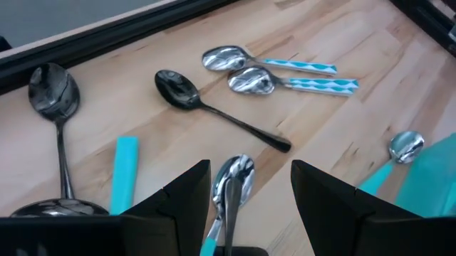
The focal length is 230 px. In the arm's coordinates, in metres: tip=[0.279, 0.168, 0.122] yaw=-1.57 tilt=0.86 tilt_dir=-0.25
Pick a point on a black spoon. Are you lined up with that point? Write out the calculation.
Black spoon: at (181, 91)
Spot straight below the gripper: (204, 208)
Error right in the picture ≈ -0.035 m
Error up in the picture ≈ 0.115 m
Picture right, in the arm's axes = (cos(yaw), sin(yaw)) = (cos(-1.57), sin(-1.57)) = (0.001, -1.000)
Picture up, in the arm's axes = (-sin(yaw), cos(yaw)) = (1.000, 0.001)
Move = error right · picture right + error up · picture up = -0.035 · (0.001, -1.000) + 0.115 · (1.000, 0.001) = (0.115, 0.035) m
Goal = tip + move = (0.279, 0.168) + (0.115, 0.035) = (0.394, 0.203) m
Length of the move = √(0.115² + 0.035²) = 0.120 m
Lined up (within 0.02 m)? 0.120 ≥ 0.02, so no
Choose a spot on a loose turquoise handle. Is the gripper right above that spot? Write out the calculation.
Loose turquoise handle: at (125, 171)
Spot straight below the gripper: (204, 208)
Error right in the picture ≈ -0.074 m
Error up in the picture ≈ 0.026 m
Picture right, in the arm's axes = (cos(yaw), sin(yaw)) = (cos(-1.57), sin(-1.57)) = (0.001, -1.000)
Picture up, in the arm's axes = (-sin(yaw), cos(yaw)) = (1.000, 0.001)
Move = error right · picture right + error up · picture up = -0.074 · (0.001, -1.000) + 0.026 · (1.000, 0.001) = (0.026, 0.074) m
Goal = tip + move = (0.279, 0.168) + (0.026, 0.074) = (0.305, 0.242) m
Length of the move = √(0.026² + 0.074²) = 0.078 m
Lined up (within 0.02 m)? 0.078 ≥ 0.02, so no
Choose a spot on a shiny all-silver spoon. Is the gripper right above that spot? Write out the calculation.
Shiny all-silver spoon: at (235, 178)
Spot straight below the gripper: (204, 208)
Error right in the picture ≈ 0.026 m
Error up in the picture ≈ 0.027 m
Picture right, in the arm's axes = (cos(yaw), sin(yaw)) = (cos(-1.57), sin(-1.57)) = (0.001, -1.000)
Picture up, in the arm's axes = (-sin(yaw), cos(yaw)) = (1.000, 0.001)
Move = error right · picture right + error up · picture up = 0.026 · (0.001, -1.000) + 0.027 · (1.000, 0.001) = (0.027, -0.026) m
Goal = tip + move = (0.279, 0.168) + (0.027, -0.026) = (0.306, 0.142) m
Length of the move = √(0.027² + (-0.026)²) = 0.037 m
Lined up (within 0.02 m)? 0.037 ≥ 0.02, so no
